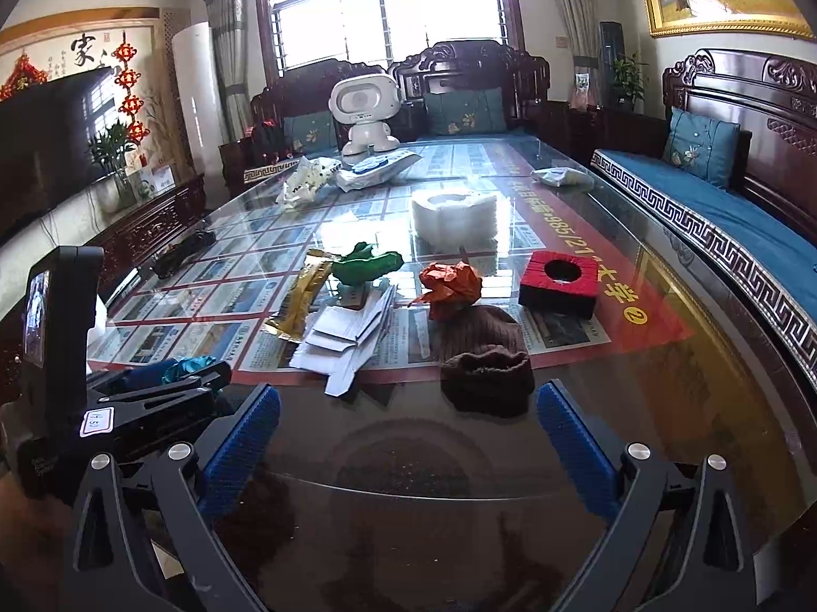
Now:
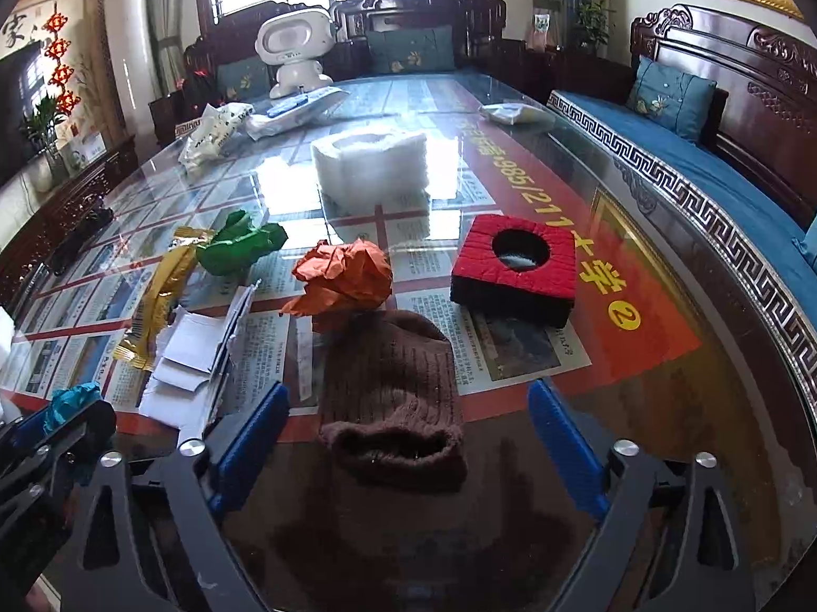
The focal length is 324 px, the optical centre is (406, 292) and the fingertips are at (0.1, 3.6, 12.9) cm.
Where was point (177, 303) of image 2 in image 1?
[313, 301]
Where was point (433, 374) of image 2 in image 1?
[511, 338]
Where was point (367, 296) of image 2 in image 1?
[471, 293]
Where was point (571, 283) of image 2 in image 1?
[595, 288]
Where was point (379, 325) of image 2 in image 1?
[476, 311]
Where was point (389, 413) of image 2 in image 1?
[488, 351]
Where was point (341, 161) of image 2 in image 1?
[439, 213]
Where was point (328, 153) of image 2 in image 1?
[428, 207]
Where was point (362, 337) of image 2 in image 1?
[464, 318]
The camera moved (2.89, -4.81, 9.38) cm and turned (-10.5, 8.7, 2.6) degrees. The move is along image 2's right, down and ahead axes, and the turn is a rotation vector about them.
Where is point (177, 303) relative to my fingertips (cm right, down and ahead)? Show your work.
In image 1: (313, 301)
Lens distortion: too large to triangulate
Depth by eye ~ 18.8 cm
Right of the camera ~ -16.3 cm
Down from the camera ~ 0.8 cm
From the fingertips = (right, down, depth) - fingertips = (-16.3, 0.8, 18.8) - (0.1, 3.6, 12.9) = (-16.4, -2.8, 5.9) cm
Between the fingers? no
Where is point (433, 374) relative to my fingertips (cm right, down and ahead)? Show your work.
In image 1: (511, 338)
Lens distortion: small
With the camera's turn undone = (511, 338) rotated by (10.5, -8.7, -2.6) degrees = (459, 274)
Shift in y = 274 - 374 = -100 px
Pixels from centre = 274 - 292 = -18 px
Depth = (focal length * move down - pixels from centre * move ahead) / shift = (324 * (-4.81) - (-18) * 9.38) / (-100) = (-1558.44 - (-168.84)) / (-100) = -1389.6 / (-100) = 13.9 cm
Right of the camera = (x - centre x) * depth / focal length = (433 - 406) * 13.9 / 324 = 1.2 cm
Down from the camera = (y - centre y) * depth / focal length = (374 - 292) * 13.9 / 324 = 3.5 cm
From the fingertips = (right, down, depth) - fingertips = (1.2, 3.5, 13.9) - (0.1, 3.6, 12.9) = (1.1, -0.1, 1.0) cm
Between the fingers? maybe
